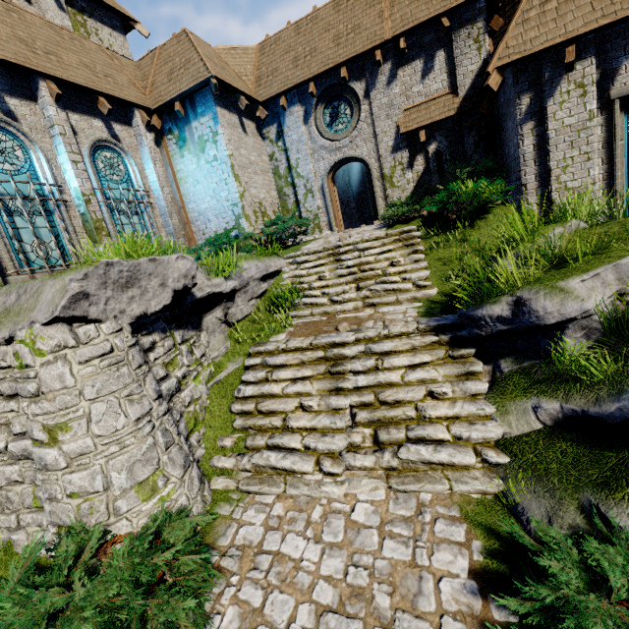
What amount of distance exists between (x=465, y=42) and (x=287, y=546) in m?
14.5

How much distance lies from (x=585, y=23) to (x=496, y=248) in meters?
5.13

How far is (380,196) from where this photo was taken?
1279 cm

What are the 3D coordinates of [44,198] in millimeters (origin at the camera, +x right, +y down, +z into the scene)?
(-7446, -3214, 8680)

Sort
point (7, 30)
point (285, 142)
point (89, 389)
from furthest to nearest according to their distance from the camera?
point (285, 142)
point (7, 30)
point (89, 389)

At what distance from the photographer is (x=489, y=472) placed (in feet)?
14.6

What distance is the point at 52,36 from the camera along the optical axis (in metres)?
10.4

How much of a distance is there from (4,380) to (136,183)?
914cm

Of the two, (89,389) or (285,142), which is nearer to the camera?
(89,389)

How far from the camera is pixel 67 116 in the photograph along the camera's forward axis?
9.65 m

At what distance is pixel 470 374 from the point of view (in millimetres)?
5516

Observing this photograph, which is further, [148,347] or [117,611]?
[148,347]

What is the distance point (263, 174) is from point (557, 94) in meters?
10.2

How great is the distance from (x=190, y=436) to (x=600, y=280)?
7121 millimetres

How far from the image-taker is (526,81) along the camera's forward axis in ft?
26.1

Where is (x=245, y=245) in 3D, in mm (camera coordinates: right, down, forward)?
(-2769, -2769, 12570)

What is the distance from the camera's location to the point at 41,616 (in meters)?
3.05

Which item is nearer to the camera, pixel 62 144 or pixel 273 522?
pixel 273 522

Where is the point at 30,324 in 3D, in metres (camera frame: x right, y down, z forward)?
(-4.08, 0.15, 4.53)

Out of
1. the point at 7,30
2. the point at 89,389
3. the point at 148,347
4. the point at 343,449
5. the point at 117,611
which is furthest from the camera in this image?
the point at 7,30

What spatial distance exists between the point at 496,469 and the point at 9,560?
7366 millimetres

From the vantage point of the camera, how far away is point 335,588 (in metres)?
3.70

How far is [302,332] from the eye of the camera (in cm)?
783
